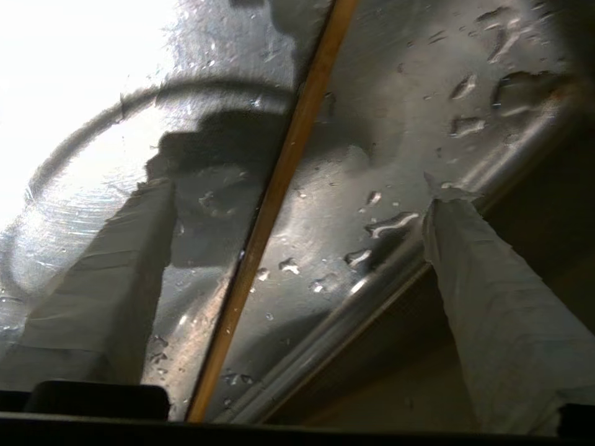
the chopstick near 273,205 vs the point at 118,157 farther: the chopstick near 273,205
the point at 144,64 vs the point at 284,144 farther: the point at 284,144
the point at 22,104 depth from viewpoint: 12.0 cm
